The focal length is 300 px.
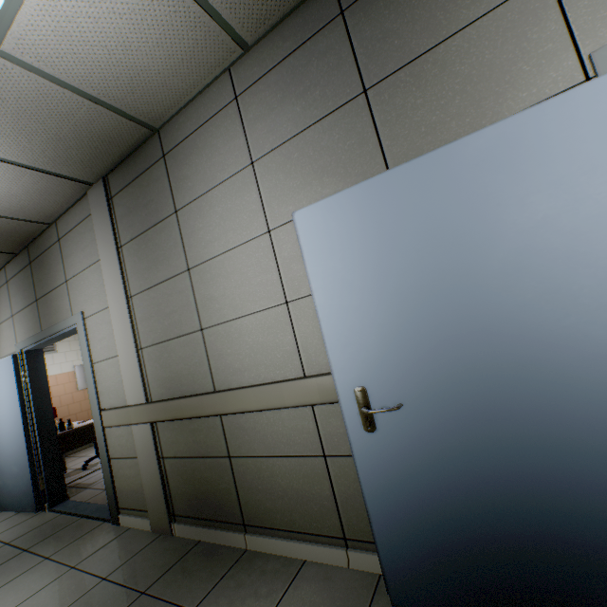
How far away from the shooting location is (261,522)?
7.02 feet

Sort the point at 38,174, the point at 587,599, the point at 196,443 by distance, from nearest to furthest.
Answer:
the point at 587,599 → the point at 196,443 → the point at 38,174

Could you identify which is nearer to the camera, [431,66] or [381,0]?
[431,66]

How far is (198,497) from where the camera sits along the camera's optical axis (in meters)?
2.45

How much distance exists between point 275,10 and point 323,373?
217 cm

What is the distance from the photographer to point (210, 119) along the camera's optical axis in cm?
222

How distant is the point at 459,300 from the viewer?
1.32 metres

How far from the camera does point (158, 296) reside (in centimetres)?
260

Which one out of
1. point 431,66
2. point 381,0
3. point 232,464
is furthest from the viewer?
point 232,464

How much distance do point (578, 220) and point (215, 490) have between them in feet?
8.99

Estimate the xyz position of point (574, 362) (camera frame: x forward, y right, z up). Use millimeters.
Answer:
(1157, 1032, -226)

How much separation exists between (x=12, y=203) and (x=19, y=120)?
4.04 ft

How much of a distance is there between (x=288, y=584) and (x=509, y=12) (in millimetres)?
3115

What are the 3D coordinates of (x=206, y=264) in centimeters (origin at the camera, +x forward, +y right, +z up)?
(230, -74, 30)

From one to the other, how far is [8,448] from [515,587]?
5667 millimetres

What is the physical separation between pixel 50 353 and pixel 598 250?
9.26 m

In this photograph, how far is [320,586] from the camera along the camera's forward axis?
5.62 feet

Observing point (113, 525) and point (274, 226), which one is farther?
point (113, 525)

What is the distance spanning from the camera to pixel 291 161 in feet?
6.22

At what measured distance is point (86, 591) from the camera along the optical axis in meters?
2.16

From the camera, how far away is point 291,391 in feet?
6.25

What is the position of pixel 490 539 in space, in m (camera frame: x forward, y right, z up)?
(1.28, 0.79, -1.00)

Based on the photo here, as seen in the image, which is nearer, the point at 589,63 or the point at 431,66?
the point at 589,63
